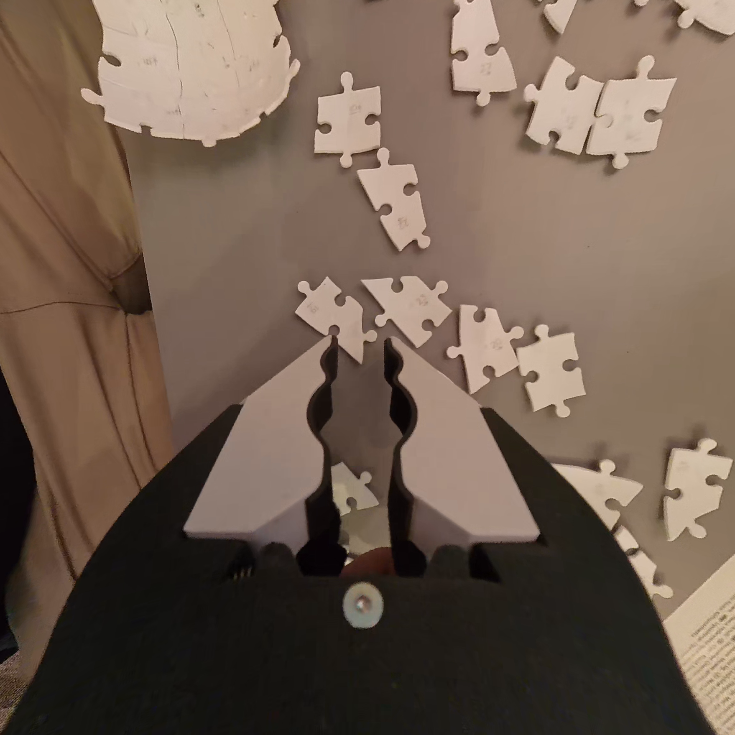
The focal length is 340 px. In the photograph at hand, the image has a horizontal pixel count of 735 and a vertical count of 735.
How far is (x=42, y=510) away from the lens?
205mm

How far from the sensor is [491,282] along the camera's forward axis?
6.12 inches

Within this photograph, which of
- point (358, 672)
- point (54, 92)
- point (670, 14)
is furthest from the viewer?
point (54, 92)

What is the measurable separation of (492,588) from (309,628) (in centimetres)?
2.8

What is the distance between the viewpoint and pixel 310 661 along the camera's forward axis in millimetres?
43

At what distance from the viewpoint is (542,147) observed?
0.149m

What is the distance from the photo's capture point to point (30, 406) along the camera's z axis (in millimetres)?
201

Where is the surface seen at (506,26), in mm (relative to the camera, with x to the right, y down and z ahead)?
(59, -145, 147)

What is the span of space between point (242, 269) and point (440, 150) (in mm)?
108

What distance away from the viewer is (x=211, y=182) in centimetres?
16.6

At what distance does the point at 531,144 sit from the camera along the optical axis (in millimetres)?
149

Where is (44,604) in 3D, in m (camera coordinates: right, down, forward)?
(-0.206, 0.151, 0.209)

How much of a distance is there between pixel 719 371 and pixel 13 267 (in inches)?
15.16

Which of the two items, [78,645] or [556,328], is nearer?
[78,645]

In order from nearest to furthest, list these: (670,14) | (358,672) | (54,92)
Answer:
(358,672) < (670,14) < (54,92)

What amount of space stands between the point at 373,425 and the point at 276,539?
0.104m

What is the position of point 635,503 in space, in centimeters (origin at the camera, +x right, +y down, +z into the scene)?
(12.3, 6.3, 15.5)

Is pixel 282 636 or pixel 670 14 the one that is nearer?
pixel 282 636

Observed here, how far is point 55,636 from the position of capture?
0.048m

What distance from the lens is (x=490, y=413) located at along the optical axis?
0.093 metres

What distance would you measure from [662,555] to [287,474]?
7.28 inches

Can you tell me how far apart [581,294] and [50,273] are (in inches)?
12.51

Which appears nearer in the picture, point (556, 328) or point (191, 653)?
point (191, 653)
